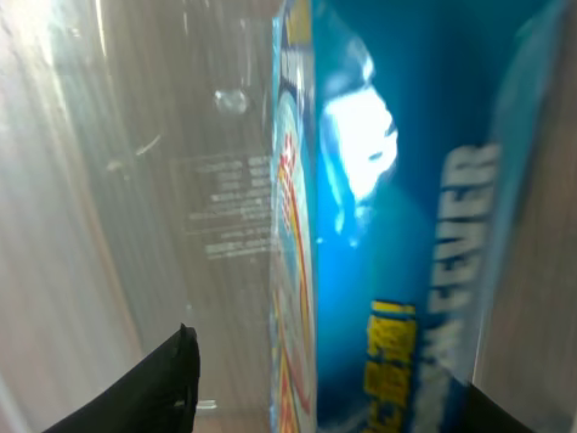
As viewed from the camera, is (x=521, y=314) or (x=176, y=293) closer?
(x=176, y=293)

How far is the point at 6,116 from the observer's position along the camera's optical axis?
0.425 feet

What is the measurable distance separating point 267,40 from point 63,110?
0.072m

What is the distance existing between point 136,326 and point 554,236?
0.192 metres

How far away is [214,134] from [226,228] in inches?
1.45

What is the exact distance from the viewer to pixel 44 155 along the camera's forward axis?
0.446ft

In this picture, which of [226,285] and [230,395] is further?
[230,395]

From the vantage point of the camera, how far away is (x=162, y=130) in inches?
5.43

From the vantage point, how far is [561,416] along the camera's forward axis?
234mm

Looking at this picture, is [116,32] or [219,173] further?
[219,173]

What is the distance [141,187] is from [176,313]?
57 mm

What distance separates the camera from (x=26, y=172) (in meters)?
0.137

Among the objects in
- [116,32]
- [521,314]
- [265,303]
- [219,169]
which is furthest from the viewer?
[521,314]

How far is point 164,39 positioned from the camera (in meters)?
0.127

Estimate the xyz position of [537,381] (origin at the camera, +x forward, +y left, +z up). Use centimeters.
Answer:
(21.8, -14.1, -9.3)

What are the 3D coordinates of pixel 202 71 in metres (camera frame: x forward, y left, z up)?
(0.132, 0.029, 0.049)

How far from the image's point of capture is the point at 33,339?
6.45 inches

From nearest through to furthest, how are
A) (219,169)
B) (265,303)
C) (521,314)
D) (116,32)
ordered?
(116,32), (219,169), (265,303), (521,314)

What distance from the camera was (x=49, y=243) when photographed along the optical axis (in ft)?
0.487

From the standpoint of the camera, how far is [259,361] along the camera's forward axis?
7.21 inches

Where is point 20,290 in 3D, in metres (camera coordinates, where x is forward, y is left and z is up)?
(0.154, 0.105, -0.029)

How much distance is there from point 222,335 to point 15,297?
8.3cm

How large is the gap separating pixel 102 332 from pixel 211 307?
0.047m
